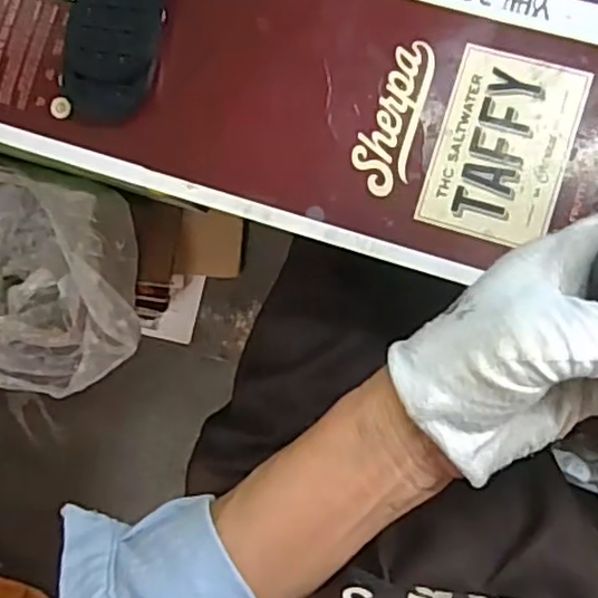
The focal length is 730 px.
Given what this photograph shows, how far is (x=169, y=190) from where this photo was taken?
1.393ft

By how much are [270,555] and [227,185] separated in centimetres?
21.0

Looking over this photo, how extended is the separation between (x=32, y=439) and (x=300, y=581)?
1.12m

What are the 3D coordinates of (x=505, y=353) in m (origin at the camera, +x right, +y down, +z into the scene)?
(0.071, 0.018, 0.245)

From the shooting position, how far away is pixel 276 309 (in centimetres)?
57.8

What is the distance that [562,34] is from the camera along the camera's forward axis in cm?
39.1

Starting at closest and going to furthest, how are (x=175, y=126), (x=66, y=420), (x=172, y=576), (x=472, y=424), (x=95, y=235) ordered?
(x=472, y=424) < (x=172, y=576) < (x=175, y=126) < (x=95, y=235) < (x=66, y=420)

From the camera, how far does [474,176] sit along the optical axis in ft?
1.31

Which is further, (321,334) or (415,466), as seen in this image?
(321,334)

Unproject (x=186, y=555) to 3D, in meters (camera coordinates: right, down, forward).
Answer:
(-0.043, 0.101, 0.301)

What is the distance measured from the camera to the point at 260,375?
0.54 meters

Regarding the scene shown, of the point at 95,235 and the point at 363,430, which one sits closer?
the point at 363,430

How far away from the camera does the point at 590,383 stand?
0.911ft

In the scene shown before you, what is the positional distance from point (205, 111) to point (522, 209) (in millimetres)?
190

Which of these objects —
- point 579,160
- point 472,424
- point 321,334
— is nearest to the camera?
point 472,424

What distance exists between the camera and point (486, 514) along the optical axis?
1.206ft

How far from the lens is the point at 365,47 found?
410mm

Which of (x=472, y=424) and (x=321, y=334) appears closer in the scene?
(x=472, y=424)

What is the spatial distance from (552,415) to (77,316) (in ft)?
2.81

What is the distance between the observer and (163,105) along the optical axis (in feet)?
1.39

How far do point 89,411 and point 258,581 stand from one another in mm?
1048

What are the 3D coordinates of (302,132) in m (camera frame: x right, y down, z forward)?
(0.003, -0.096, 0.417)

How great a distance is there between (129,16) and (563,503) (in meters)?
0.35
